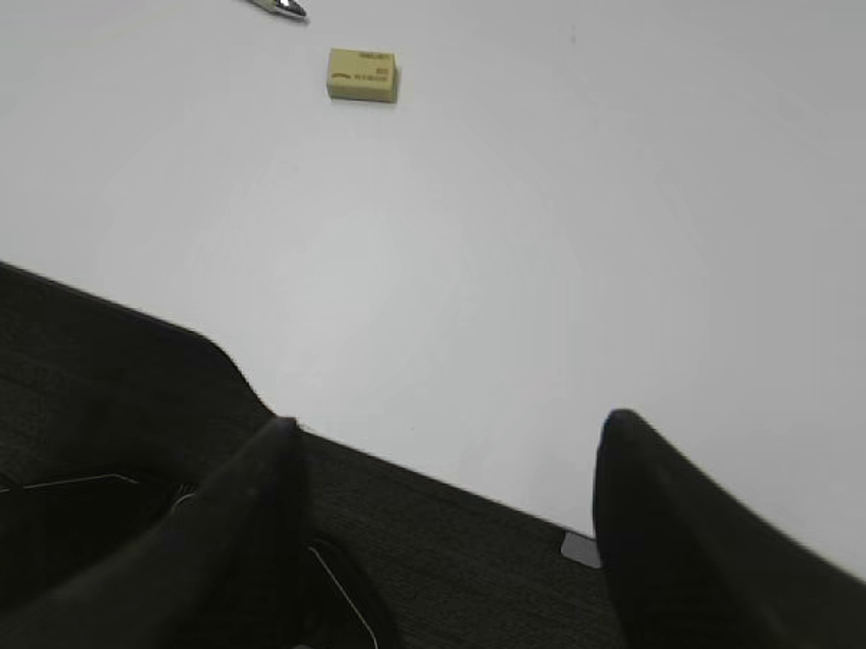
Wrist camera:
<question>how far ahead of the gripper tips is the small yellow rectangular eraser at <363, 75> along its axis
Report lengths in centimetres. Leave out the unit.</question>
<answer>26.0</answer>
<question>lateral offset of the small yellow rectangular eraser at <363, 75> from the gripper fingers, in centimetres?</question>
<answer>left by 4.0</answer>
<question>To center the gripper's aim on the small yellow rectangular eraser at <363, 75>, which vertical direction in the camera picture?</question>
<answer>up</answer>
